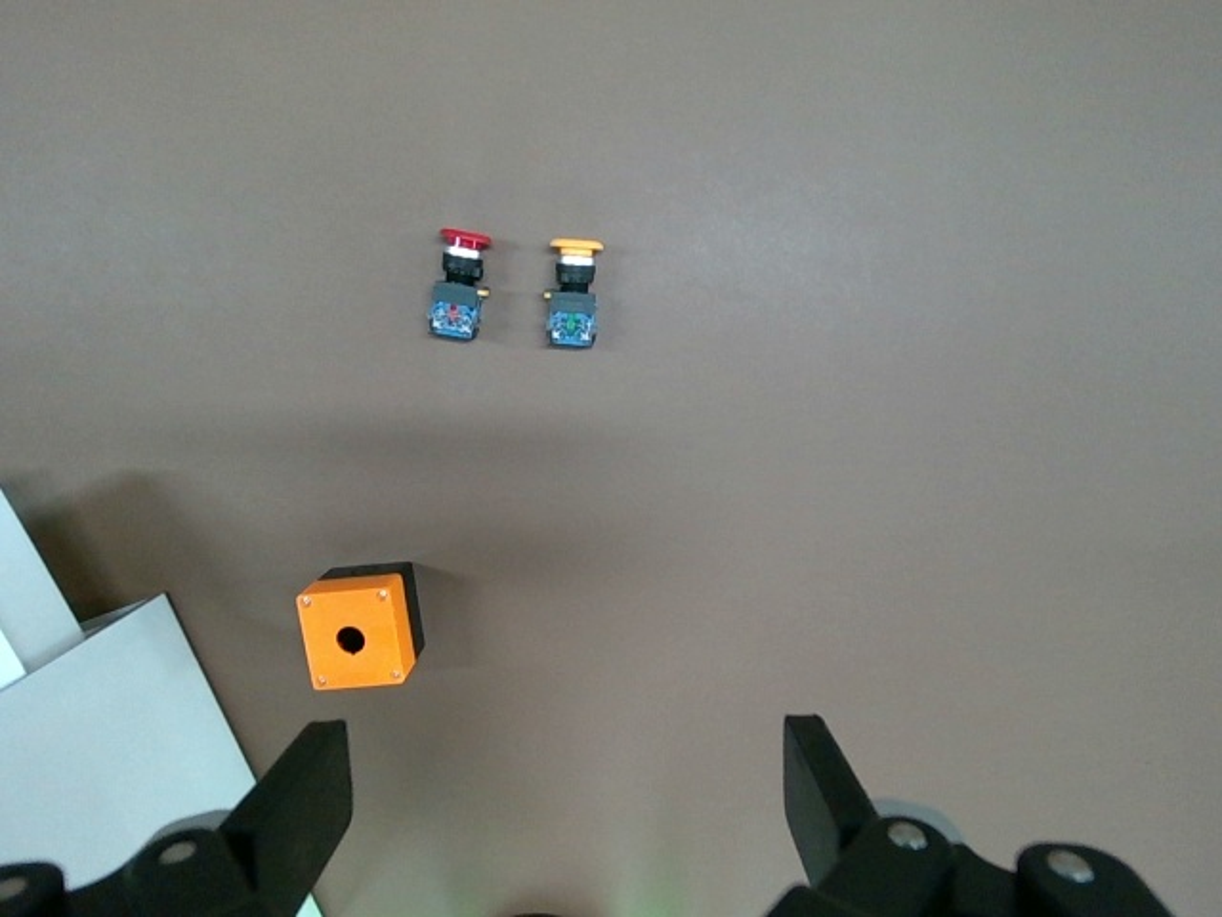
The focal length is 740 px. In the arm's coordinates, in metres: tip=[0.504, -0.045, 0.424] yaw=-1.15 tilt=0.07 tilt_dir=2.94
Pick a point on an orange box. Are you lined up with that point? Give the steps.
Orange box: pixel (358, 612)
Spot straight below the gripper: (617, 445)
Offset right in the picture ≈ -0.192 m
Offset up in the picture ≈ -0.114 m
Picture right, in the arm's axes = (cos(yaw), sin(yaw)) = (cos(-1.15), sin(-1.15)) = (0.408, -0.913)
Picture up, in the arm's axes = (-sin(yaw), cos(yaw)) = (0.913, 0.408)
Move = offset right · picture right + offset up · picture up = -0.192 · (0.408, -0.913) + (-0.114) · (0.913, 0.408) = (-0.182, 0.129) m
New position = tip + move = (0.504, -0.045) + (-0.182, 0.129) = (0.322, 0.084) m
Length of the move = √((-0.182)² + 0.129²) = 0.223 m
Lined up (within 0.02 m)? 0.223 ≥ 0.02, so no
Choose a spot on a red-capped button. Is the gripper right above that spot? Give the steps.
Red-capped button: pixel (461, 237)
Spot straight below the gripper: (617, 445)
Offset right in the picture ≈ -0.111 m
Offset up in the picture ≈ 0.157 m
Picture right, in the arm's axes = (cos(yaw), sin(yaw)) = (cos(-1.15), sin(-1.15)) = (0.408, -0.913)
Picture up, in the arm's axes = (-sin(yaw), cos(yaw)) = (0.913, 0.408)
Move = offset right · picture right + offset up · picture up = -0.111 · (0.408, -0.913) + 0.157 · (0.913, 0.408) = (0.098, 0.165) m
New position = tip + move = (0.504, -0.045) + (0.098, 0.165) = (0.602, 0.120) m
Length of the move = √(0.098² + 0.165²) = 0.192 m
Lined up (within 0.02 m)? 0.192 ≥ 0.02, so no
